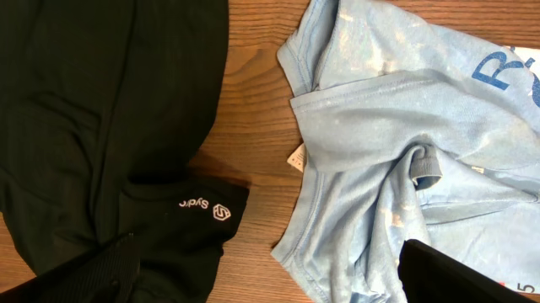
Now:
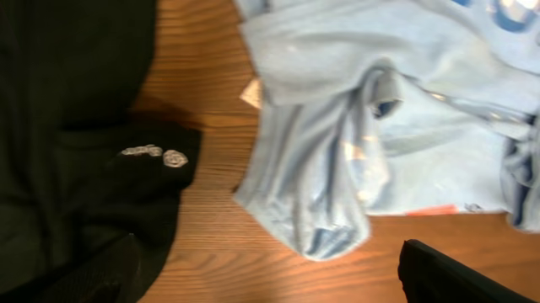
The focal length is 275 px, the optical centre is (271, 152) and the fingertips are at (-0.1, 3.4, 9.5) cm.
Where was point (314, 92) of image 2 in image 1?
[355, 161]
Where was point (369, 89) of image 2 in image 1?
[408, 162]
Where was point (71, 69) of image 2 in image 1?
[145, 129]
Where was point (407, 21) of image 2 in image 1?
[446, 102]
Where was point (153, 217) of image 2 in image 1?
[197, 266]
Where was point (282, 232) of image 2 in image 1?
[317, 293]
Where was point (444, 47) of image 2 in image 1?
[483, 126]
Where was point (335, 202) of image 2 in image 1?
[372, 268]
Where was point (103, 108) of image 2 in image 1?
[165, 164]
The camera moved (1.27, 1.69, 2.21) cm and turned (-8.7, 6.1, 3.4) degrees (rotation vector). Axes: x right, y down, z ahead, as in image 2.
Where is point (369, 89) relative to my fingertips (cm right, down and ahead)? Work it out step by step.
In image 1: (408, 162)
Lens distortion: small
With the camera's turn undone = (408, 162) rotated by (8.7, -6.1, -3.4) degrees = (373, 114)
Parallax in y = 114 - 89 = 25 px
Pixels from centre = 114 - 152 = -38 px
Depth = (focal length × move down - pixels from centre × move ahead) / parallax = (275 × 1.69 - (-38) × 2.21) / 25 = (464.75 - (-83.98)) / 25 = 548.73 / 25 = 21.9 cm
Right of the camera = (x - centre x) × depth / focal length = (369 - 271) × 21.9 / 275 = 7.8 cm
Down from the camera = (y - centre y) × depth / focal length = (89 - 152) × 21.9 / 275 = -5.0 cm
Offset = (right, down, depth) - fingertips = (7.8, -5.0, 21.9) - (-0.1, 3.4, 9.5) = (7.9, -8.4, 12.4) cm
Would the fingertips close on that exact spot? no
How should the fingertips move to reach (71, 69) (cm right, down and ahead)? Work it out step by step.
In image 1: (145, 129)
Lens distortion: small, but the shift is too small to rely on once the turn is undone
Depth ≈ 22.6 cm
Right of the camera ≈ -16.7 cm
Down from the camera ≈ -6.9 cm
Offset = (right, down, depth) - fingertips = (-16.7, -6.9, 22.6) - (-0.1, 3.4, 9.5) = (-16.6, -10.3, 13.1) cm
Would the fingertips close on that exact spot? no
